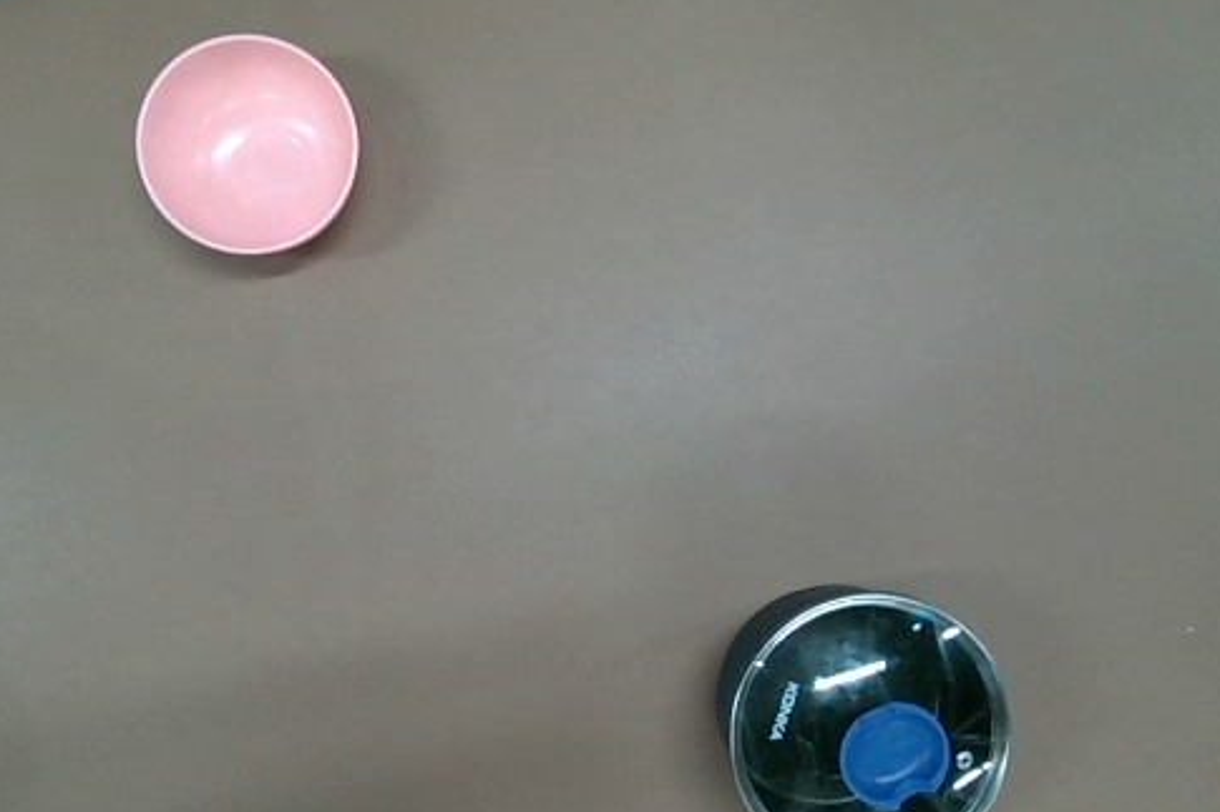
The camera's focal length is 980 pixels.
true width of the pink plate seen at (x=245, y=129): 13.6 centimetres
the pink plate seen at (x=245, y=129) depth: 63.8 centimetres
